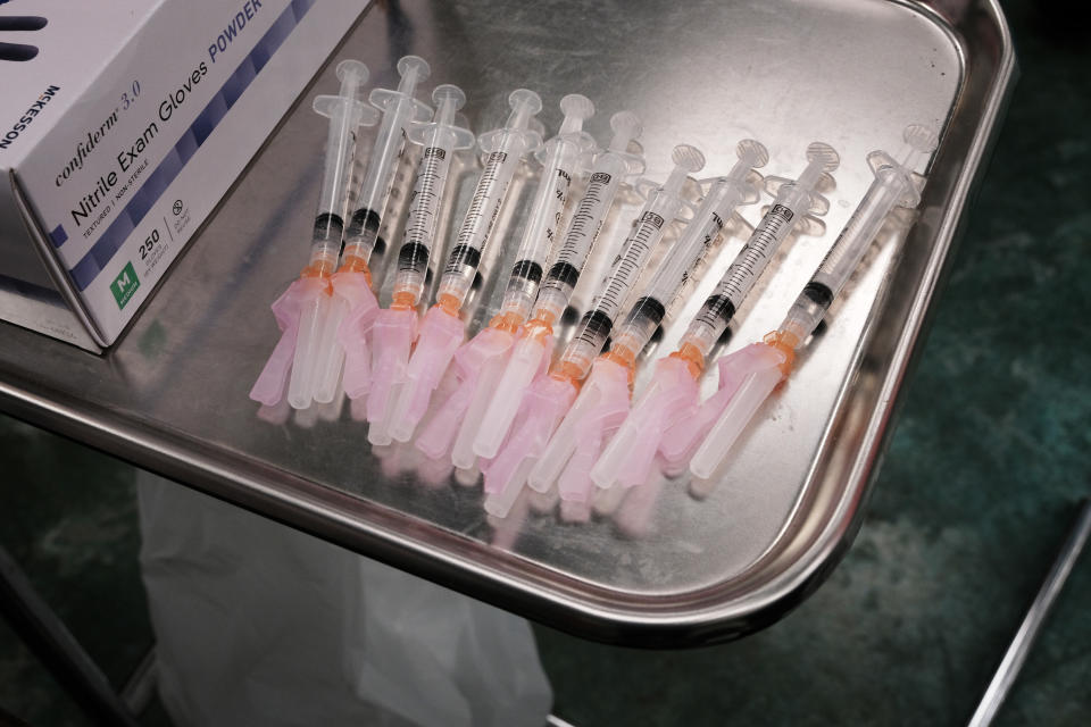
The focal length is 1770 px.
[INFO] the syringe at <516, 294> measured length (cm): 15
[INFO] lens-to-syringe at <516, 294> distance (cm): 66
